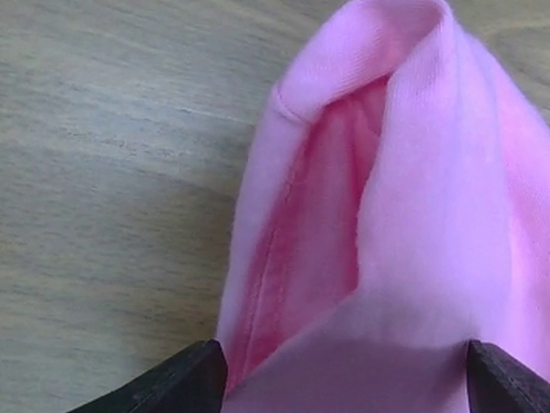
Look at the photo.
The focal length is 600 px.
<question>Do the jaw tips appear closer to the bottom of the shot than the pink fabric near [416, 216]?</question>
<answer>yes</answer>
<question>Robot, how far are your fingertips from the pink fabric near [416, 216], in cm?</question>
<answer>4.1 centimetres</answer>
